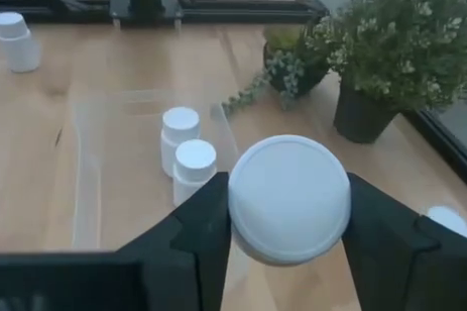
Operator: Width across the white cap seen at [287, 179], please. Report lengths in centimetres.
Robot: 3.3
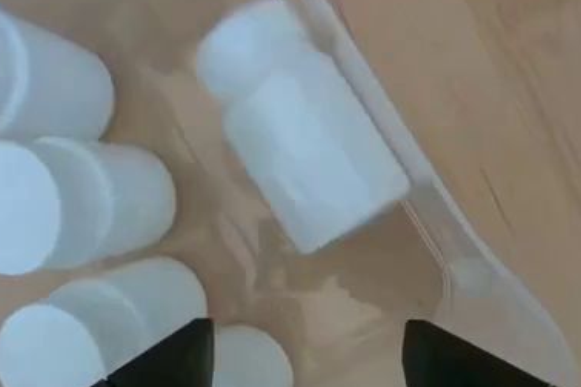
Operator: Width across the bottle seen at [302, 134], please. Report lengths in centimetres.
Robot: 4.0
